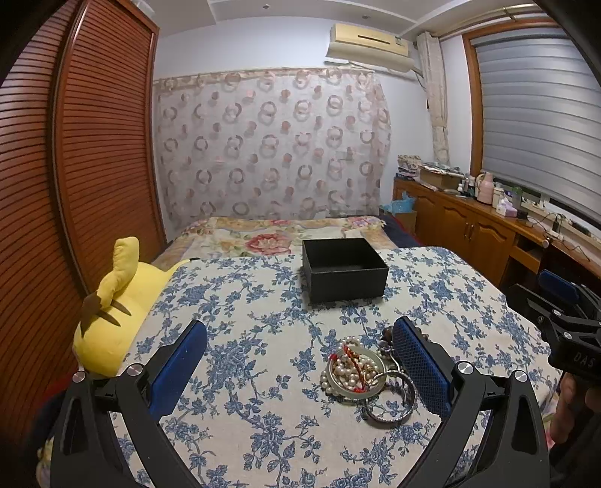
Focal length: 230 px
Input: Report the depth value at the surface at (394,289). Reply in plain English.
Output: The camera is 39 cm from the surface at (394,289).
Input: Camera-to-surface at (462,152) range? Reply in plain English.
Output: 162 cm.
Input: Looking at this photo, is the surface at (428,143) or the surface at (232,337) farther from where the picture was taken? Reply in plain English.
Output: The surface at (428,143) is the more distant one.
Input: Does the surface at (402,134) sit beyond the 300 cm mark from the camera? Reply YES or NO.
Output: NO
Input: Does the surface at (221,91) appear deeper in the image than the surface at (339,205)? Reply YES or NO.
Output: NO
